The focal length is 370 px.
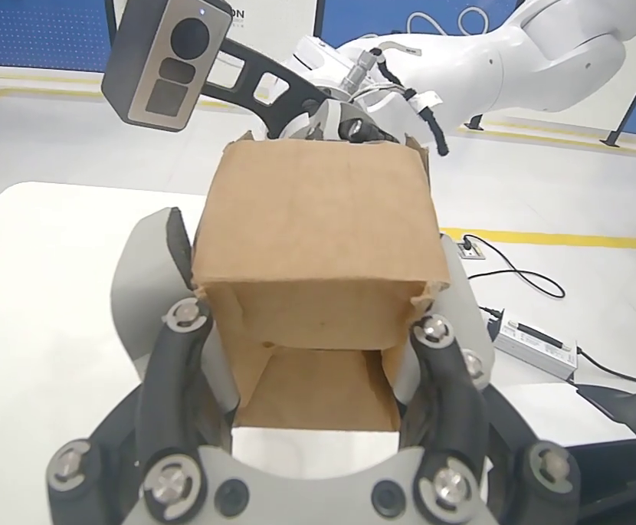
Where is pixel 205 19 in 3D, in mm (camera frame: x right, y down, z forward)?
(-49, -106, 151)

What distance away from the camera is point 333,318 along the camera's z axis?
103mm

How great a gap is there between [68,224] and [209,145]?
1848 millimetres

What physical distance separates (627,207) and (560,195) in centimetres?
44.9

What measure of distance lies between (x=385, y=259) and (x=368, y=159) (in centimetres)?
4.1

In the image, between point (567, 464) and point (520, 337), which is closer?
point (567, 464)

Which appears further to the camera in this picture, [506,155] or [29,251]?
[506,155]

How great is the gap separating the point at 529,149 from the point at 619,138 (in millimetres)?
1362

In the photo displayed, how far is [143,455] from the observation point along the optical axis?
2.59 inches

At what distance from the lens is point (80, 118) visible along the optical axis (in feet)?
7.332

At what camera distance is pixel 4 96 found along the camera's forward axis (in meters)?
2.373

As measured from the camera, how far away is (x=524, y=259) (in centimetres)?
168.6

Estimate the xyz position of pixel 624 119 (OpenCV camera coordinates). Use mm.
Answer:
(2826, -1312, 3186)

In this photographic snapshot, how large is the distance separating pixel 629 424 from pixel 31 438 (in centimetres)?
88.4

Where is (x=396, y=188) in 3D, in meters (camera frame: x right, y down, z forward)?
(0.024, -0.023, 0.112)

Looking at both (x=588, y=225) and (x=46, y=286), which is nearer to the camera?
(x=46, y=286)

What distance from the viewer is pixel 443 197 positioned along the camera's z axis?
2.071 metres

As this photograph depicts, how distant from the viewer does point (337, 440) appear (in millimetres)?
320

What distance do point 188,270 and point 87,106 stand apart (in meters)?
2.988

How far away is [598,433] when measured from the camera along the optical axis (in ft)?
2.062

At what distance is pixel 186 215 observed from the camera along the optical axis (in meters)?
0.529

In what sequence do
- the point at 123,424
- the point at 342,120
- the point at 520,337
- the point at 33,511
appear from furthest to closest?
the point at 520,337 → the point at 33,511 → the point at 342,120 → the point at 123,424

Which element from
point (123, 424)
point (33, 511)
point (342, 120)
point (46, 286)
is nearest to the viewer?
point (123, 424)
